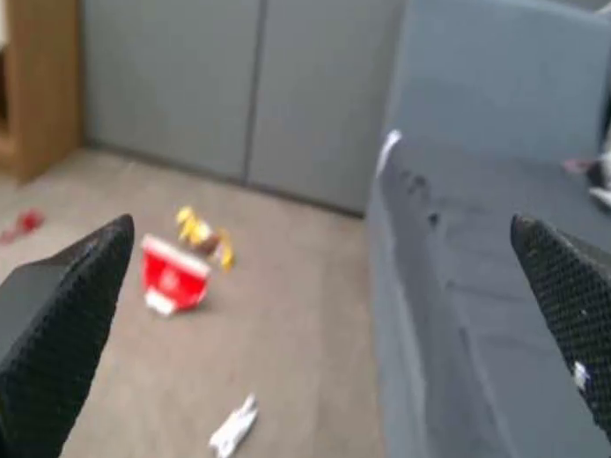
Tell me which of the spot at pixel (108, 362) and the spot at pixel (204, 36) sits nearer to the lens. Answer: The spot at pixel (108, 362) is closer.
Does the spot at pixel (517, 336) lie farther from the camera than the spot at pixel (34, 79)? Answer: no
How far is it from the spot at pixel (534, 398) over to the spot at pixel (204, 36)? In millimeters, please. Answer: Around 1182 mm.
